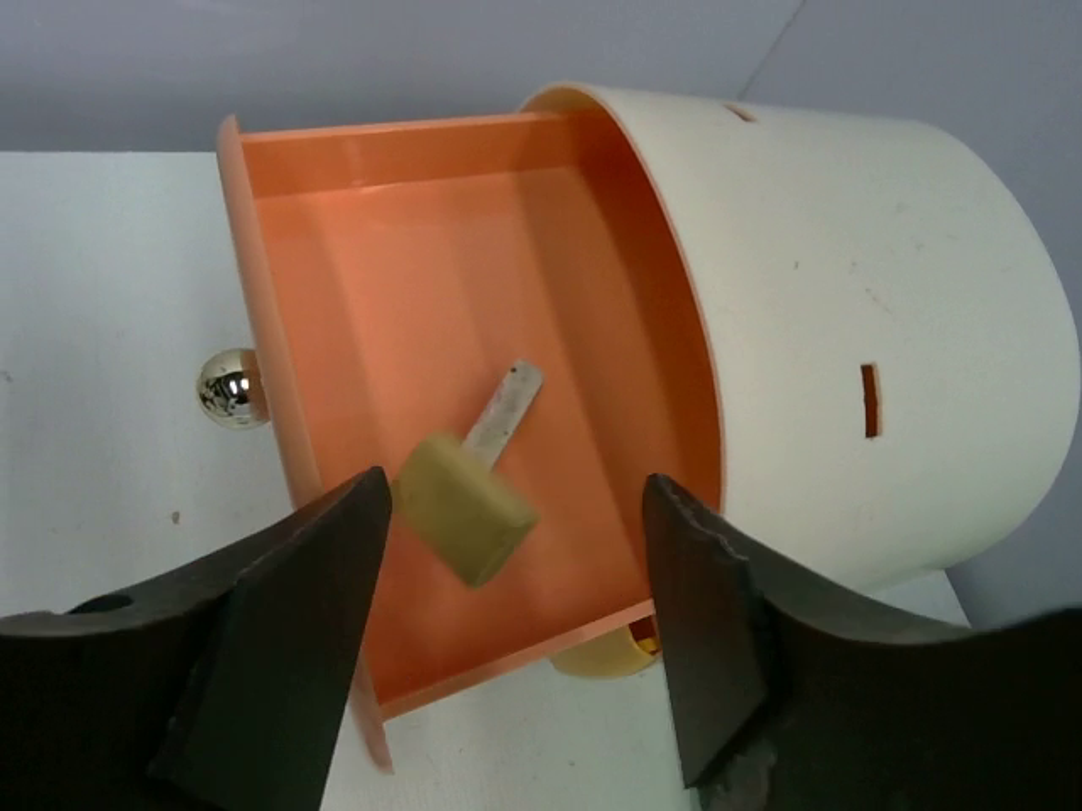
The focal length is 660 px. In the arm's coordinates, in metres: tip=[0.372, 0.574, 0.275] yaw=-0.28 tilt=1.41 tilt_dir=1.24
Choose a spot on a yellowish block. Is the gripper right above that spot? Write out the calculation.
Yellowish block: at (465, 526)
Where the gripper would land: (492, 516)
Gap right in the picture ~ -0.005 m
Gap up in the picture ~ -0.001 m
Picture right, in the arm's axes = (cos(yaw), sin(yaw)) = (cos(-0.28), sin(-0.28)) = (0.961, -0.276)
Picture up, in the arm's axes = (-sin(yaw), cos(yaw)) = (0.276, 0.961)
Move = gap right * picture right + gap up * picture up = -0.005 * (0.961, -0.276) + (-0.001) * (0.276, 0.961) = (-0.005, 0.000) m
Target = tip + move = (0.372, 0.574) + (-0.005, 0.000) = (0.367, 0.574) m
Length of the move = sqrt((-0.005)**2 + 0.000**2) = 0.005 m
Lined up (within 0.02 m)? 0.005 < 0.02, so yes
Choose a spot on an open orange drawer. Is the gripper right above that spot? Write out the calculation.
Open orange drawer: at (340, 254)
Where the gripper would land: (492, 516)
Gap right in the picture ~ -0.050 m
Gap up in the picture ~ 0.104 m
Picture right, in the arm's axes = (cos(yaw), sin(yaw)) = (cos(-0.28), sin(-0.28)) = (0.961, -0.276)
Picture up, in the arm's axes = (-sin(yaw), cos(yaw)) = (0.276, 0.961)
Move = gap right * picture right + gap up * picture up = -0.050 * (0.961, -0.276) + 0.104 * (0.276, 0.961) = (-0.019, 0.114) m
Target = tip + move = (0.372, 0.574) + (-0.019, 0.114) = (0.353, 0.688) m
Length of the move = sqrt((-0.019)**2 + 0.114**2) = 0.116 m
Lined up (within 0.02 m)? 0.116 >= 0.02, so no
